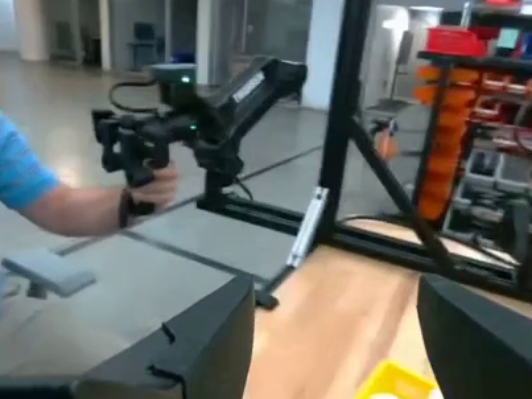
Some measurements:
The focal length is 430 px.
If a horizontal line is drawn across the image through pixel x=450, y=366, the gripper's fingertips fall above it.
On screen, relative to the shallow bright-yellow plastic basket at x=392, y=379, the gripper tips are higher.
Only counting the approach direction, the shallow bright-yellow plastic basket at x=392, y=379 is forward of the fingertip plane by 24.0 cm.
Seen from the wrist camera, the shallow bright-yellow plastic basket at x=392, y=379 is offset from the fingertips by 8.6 cm right.
